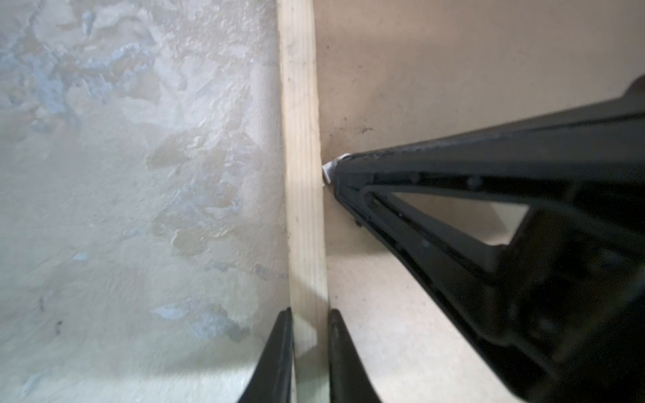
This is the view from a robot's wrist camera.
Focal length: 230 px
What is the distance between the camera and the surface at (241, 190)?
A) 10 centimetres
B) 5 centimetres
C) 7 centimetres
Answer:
A)
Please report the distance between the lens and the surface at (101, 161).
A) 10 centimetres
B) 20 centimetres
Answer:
A)
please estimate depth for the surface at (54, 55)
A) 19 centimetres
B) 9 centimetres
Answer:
B)
